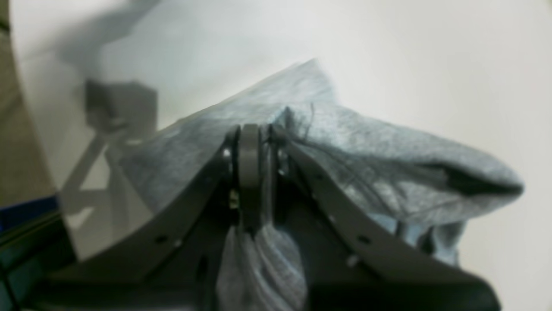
| camera-to-spot at pixel (246, 13) distance (m) | 0.18 |
| the spot at pixel (276, 25) depth from viewpoint (m) | 0.18 |
| the spot at pixel (337, 77) camera distance (m) | 0.19 |
| the spot at pixel (232, 92) observed depth (m) | 0.19 |
| the spot at pixel (118, 81) range from camera (m) | 0.17 |
| 3D dist the spot at pixel (210, 19) to the spot at pixel (337, 77) (m) | 0.11 |
| camera range to the spot at pixel (210, 19) (m) | 0.18 |
